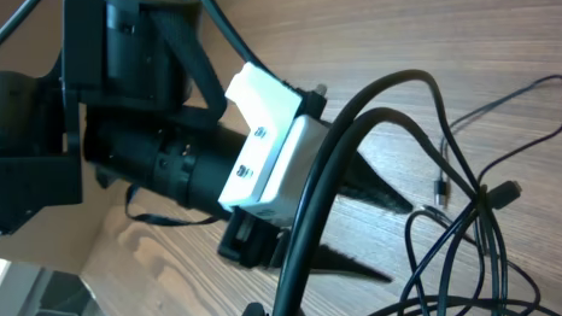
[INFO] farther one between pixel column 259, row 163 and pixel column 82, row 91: pixel column 82, row 91
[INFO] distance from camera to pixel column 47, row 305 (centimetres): 234.8
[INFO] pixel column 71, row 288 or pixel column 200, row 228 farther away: pixel column 71, row 288
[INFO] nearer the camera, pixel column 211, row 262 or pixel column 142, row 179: pixel column 142, row 179
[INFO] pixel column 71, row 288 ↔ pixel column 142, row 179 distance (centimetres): 267.3
